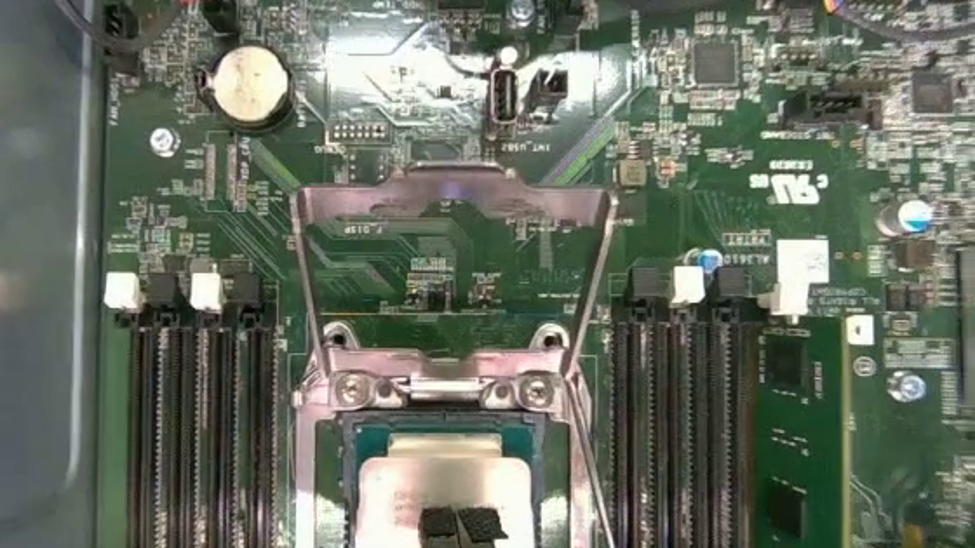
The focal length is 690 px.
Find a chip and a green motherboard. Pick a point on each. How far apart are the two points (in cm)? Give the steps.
Chip: pixel (714, 58), depth ≈ 18.4 cm
Green motherboard: pixel (775, 153), depth ≈ 18.3 cm
Gap across the image ≈ 3.0 cm
Depth gap = 18.4 − 18.3 = 0.1 cm
Straight-line distance = √(gap across the image² + depth gap²) = √(3.0² + 0.1²) = 3.0 cm
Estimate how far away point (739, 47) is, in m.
0.185
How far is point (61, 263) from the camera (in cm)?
16.8
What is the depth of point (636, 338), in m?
0.178
